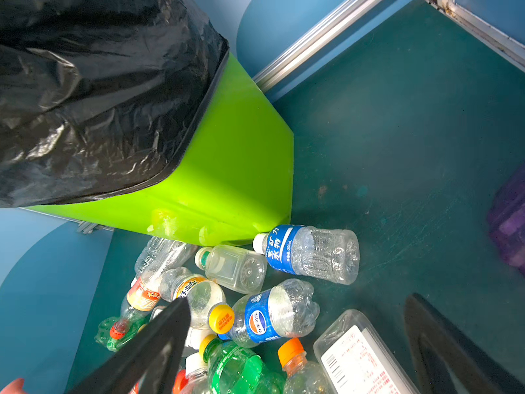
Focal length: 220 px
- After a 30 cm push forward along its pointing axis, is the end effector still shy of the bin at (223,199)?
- No.
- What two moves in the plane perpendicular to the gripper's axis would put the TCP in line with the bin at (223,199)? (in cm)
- Left: 8.1 cm and down: 5.7 cm.
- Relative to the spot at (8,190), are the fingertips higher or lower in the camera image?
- Lower.
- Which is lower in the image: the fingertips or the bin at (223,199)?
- The fingertips.
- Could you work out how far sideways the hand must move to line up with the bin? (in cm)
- Left: 8.1 cm.
